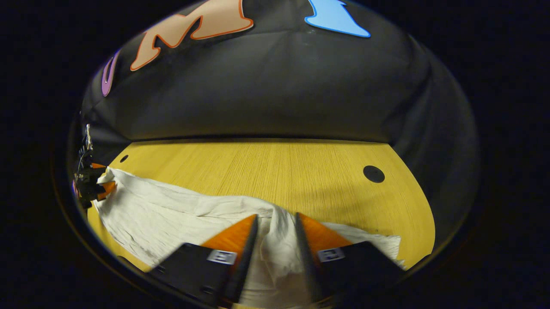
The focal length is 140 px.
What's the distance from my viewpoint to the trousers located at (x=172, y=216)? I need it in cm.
16.0
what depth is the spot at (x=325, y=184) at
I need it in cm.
23.4
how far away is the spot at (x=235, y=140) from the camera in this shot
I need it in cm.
35.8
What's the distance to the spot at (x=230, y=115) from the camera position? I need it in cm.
27.5
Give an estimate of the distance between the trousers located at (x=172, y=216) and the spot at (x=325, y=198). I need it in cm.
26.1
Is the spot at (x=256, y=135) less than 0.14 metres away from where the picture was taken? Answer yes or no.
No.
